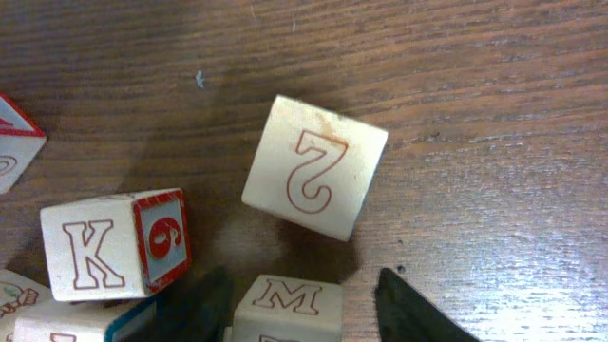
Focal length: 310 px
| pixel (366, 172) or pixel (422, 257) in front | Pixel (366, 172). |
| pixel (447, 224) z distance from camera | 10.9 cm. |
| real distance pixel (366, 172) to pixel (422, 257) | 5.0 cm. |
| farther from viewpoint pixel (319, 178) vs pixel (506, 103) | Pixel (506, 103). |
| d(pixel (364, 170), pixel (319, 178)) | 1.2 cm. |
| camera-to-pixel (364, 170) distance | 8.1 cm. |
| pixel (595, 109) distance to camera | 10.2 cm. |
